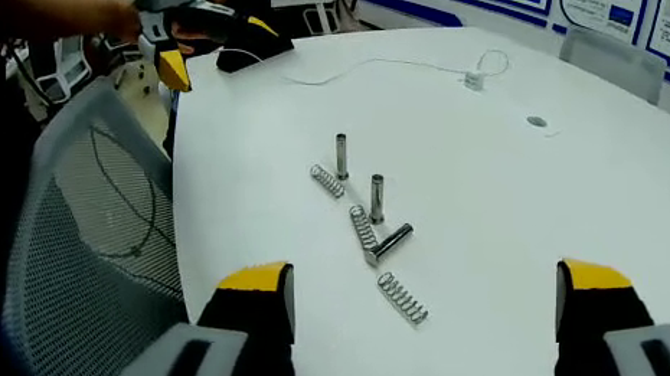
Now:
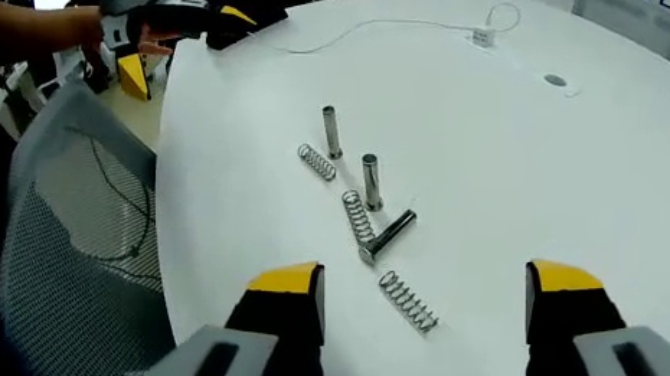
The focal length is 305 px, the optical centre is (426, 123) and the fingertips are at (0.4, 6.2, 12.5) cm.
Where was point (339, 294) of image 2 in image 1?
[342, 293]
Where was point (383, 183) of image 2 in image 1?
[386, 200]
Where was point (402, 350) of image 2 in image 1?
[397, 339]
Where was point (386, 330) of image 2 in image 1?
[383, 324]
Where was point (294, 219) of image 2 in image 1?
[306, 228]
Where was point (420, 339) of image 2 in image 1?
[412, 330]
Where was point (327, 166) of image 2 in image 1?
[337, 185]
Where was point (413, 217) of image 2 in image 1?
[410, 230]
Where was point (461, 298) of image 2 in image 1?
[455, 299]
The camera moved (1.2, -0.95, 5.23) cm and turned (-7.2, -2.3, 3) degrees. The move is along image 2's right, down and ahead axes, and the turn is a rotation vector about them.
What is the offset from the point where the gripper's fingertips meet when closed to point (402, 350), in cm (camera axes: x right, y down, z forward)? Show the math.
Same point in image 1: (397, 339)
Lens distortion: too large to triangulate
Depth ≈ 16.1 cm
Right of the camera ≈ -1.6 cm
Down from the camera ≈ 15.2 cm
Offset = (right, down, depth) − fingertips = (-1.6, 15.2, 16.1) − (0.4, 6.2, 12.5) = (-2.0, 9.0, 3.6) cm
If I closed now, would that point be between the fingertips? no
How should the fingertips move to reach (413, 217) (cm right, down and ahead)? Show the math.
Same point in image 1: (410, 230)
Lens distortion: too large to triangulate
Depth ≈ 24.7 cm
Right of the camera ≈ -1.1 cm
Down from the camera ≈ 7.9 cm
Offset = (right, down, depth) − fingertips = (-1.1, 7.9, 24.7) − (0.4, 6.2, 12.5) = (-1.5, 1.7, 12.2) cm
If I closed now, would that point be between the fingertips? no
